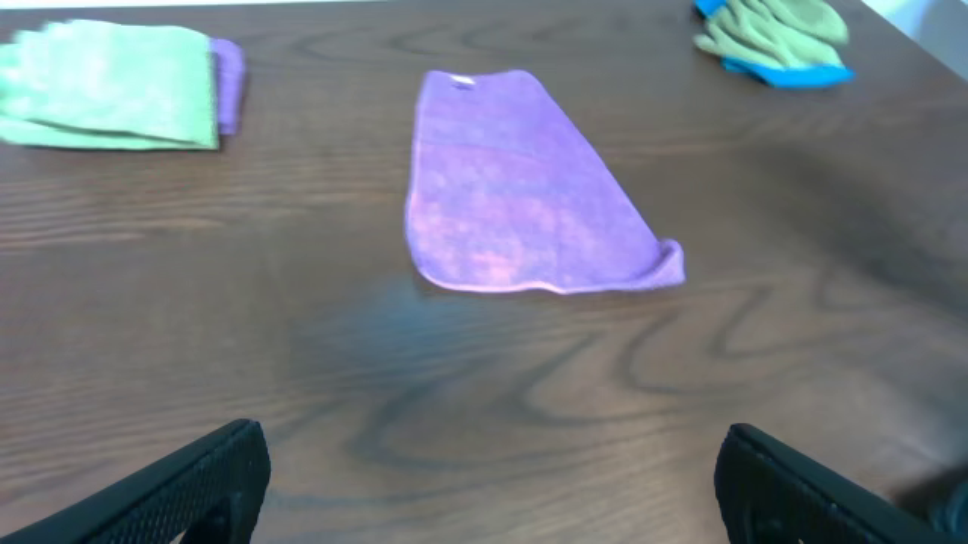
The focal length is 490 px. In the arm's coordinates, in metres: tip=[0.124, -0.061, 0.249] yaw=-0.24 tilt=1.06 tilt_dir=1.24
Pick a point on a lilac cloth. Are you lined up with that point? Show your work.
Lilac cloth: pixel (525, 221)
Where the gripper would land if it went straight down: below the picture
Error right in the picture ≈ 0.078 m
Error up in the picture ≈ 0.276 m
Picture right, in the arm's axes = (cos(yaw), sin(yaw)) = (cos(-0.24), sin(-0.24)) = (0.971, -0.238)
Picture up, in the arm's axes = (-sin(yaw), cos(yaw)) = (0.238, 0.971)
Move = error right × picture right + error up × picture up = 0.078 × (0.971, -0.238) + 0.276 × (0.238, 0.971) = (0.141, 0.249) m
Goal = tip + move = (0.124, -0.061) + (0.141, 0.249) = (0.265, 0.188) m
Length of the move = √(0.141² + 0.249²) = 0.286 m
Lined up (within 0.02 m)? 0.286 ≥ 0.02, so no
